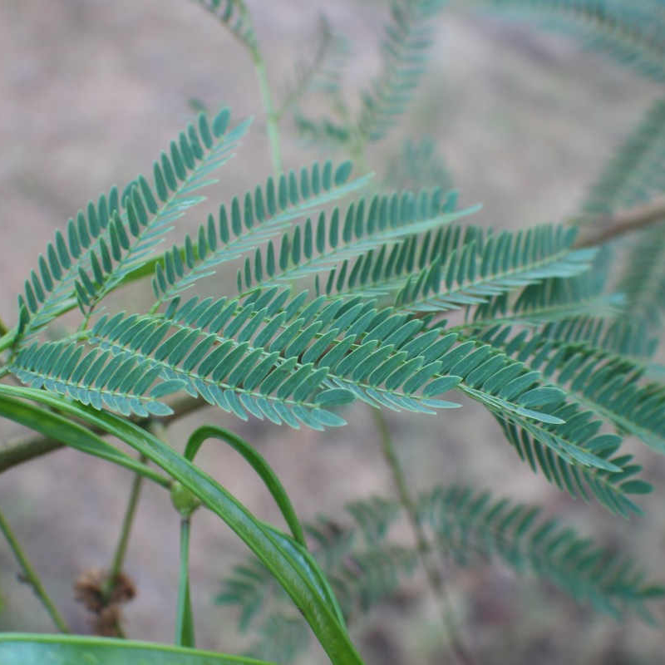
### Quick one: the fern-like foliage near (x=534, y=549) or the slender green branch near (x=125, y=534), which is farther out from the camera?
The fern-like foliage, I'd say.

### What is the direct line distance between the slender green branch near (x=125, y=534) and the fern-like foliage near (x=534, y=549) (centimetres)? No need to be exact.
The distance is about 11 centimetres.

